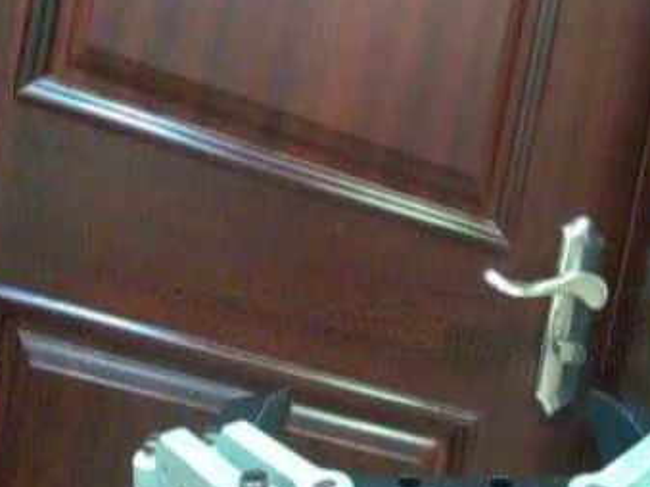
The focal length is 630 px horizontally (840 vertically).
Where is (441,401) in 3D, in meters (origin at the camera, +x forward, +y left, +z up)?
(0.590, -0.113, -0.113)

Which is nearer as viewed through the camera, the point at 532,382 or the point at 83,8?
the point at 83,8

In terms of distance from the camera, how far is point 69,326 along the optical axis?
1.869 ft

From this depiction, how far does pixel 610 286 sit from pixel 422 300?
0.603 feet

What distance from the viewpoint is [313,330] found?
1.898 ft

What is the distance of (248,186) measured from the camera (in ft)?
1.854

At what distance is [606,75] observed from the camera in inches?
22.40

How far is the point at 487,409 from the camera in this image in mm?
592

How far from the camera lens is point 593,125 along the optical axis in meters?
0.573

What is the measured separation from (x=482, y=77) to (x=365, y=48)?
0.112 metres

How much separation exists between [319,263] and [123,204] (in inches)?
6.76

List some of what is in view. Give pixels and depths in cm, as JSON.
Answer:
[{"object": "handle", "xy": [555, 301], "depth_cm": 57.5}]

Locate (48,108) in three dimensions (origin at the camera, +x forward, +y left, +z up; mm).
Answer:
(553, 228, 86)

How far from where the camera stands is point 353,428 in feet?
1.930

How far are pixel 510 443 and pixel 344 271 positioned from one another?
208 millimetres

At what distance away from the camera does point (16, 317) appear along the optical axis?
56.7cm
